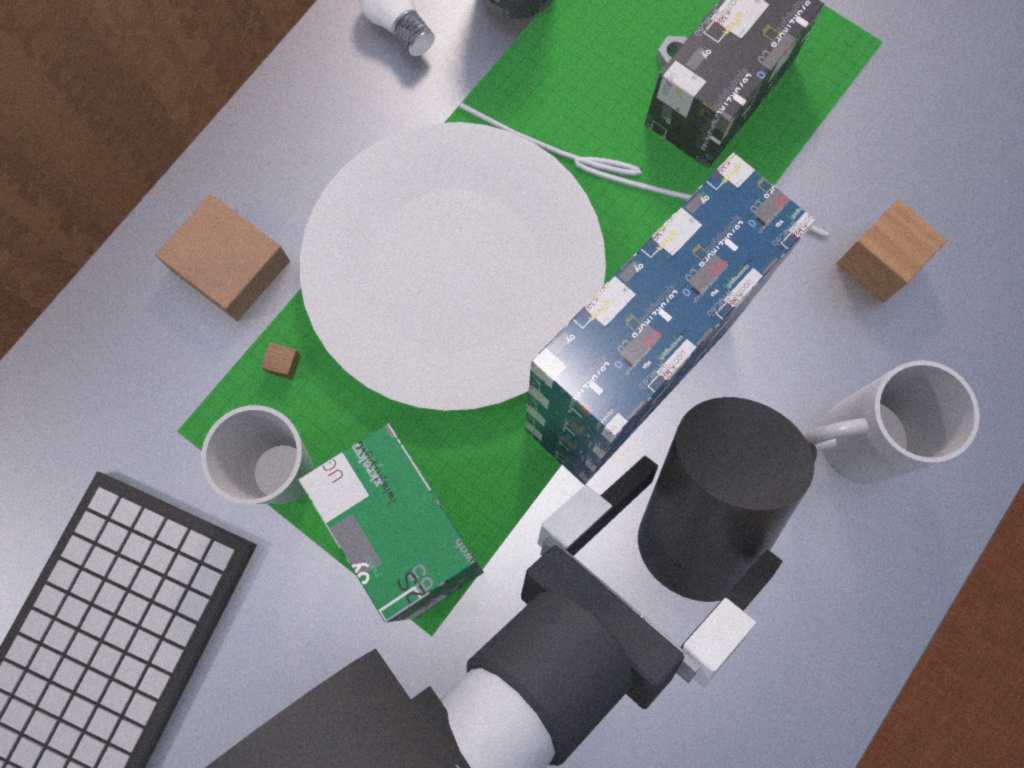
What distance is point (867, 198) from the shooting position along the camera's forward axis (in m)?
0.745

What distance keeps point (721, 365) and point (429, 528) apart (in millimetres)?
303

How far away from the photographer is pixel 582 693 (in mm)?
480

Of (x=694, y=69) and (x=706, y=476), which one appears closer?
(x=706, y=476)

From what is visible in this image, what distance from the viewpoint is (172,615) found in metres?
0.653

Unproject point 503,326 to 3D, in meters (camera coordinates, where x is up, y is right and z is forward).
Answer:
(0.044, -0.007, 0.714)

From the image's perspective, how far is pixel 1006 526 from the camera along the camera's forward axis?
55.71 inches

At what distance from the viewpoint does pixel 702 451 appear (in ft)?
1.827

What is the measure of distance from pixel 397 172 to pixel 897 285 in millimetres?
394

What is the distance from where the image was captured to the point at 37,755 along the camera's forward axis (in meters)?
0.629

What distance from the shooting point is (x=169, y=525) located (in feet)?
2.183

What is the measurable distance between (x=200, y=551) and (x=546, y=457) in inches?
10.22

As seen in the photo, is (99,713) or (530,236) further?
(530,236)

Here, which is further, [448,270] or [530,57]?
[530,57]

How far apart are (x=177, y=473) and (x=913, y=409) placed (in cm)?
54.5

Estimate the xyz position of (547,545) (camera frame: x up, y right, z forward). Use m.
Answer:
(-0.098, 0.022, 0.559)

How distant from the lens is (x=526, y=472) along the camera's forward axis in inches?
27.22
